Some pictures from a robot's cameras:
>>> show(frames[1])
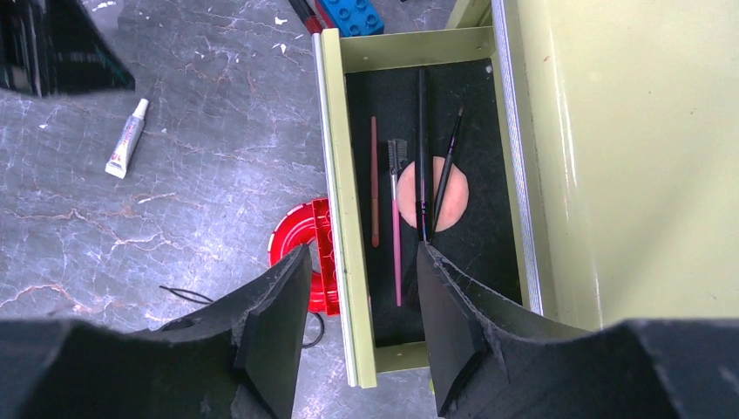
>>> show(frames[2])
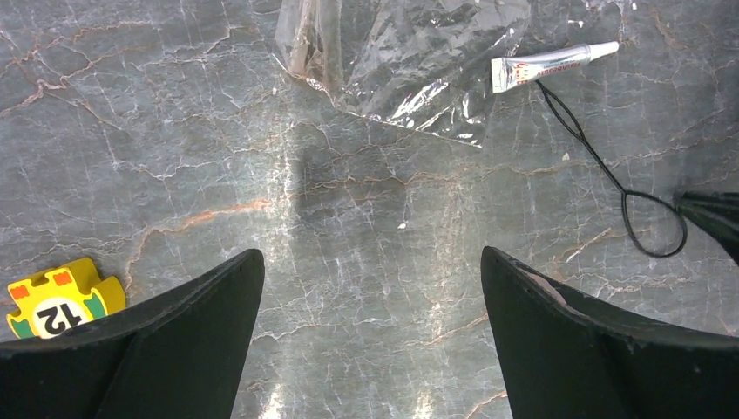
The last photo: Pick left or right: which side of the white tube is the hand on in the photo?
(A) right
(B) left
(B) left
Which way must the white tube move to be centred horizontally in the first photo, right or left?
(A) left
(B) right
(B) right
